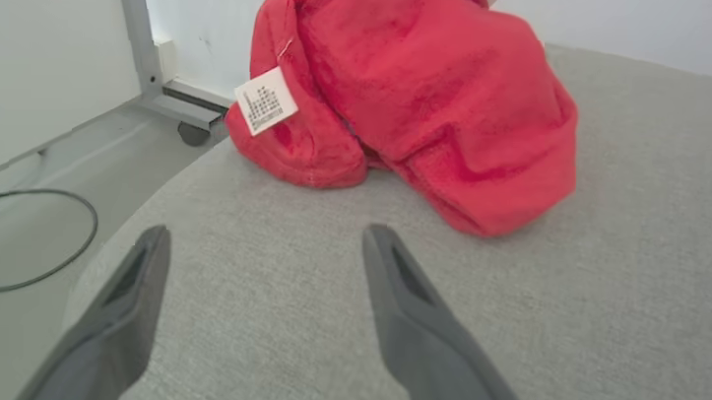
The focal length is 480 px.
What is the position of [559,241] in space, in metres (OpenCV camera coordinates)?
(0.104, 0.022, 0.268)

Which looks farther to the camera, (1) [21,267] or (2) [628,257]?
(1) [21,267]

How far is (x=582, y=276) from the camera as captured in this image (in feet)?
0.826

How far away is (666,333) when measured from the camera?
0.753 ft

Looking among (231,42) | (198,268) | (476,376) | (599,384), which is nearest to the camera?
(476,376)

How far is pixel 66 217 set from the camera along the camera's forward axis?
29.93 inches

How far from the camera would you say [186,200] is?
293 mm

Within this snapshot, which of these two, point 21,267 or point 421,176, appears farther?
point 21,267

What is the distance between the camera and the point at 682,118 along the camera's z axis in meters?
0.379

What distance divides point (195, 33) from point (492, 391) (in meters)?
0.997

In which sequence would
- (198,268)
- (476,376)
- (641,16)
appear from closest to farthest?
1. (476,376)
2. (198,268)
3. (641,16)

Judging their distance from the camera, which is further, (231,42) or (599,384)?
(231,42)

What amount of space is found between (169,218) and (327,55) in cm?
13.4

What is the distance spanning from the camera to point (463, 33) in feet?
0.893

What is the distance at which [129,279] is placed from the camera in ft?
0.277

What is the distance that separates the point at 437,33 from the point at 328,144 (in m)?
0.082

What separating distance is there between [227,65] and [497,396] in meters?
0.960

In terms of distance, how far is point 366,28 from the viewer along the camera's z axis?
0.272 m

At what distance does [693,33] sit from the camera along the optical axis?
2.080 feet

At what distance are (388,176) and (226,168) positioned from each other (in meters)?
0.107

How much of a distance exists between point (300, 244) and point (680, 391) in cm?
17.7

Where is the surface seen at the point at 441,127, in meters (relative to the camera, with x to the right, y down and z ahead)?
(0.043, -0.037, 0.262)

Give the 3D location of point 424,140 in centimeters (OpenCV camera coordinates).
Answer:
(3.5, -3.1, 26.6)
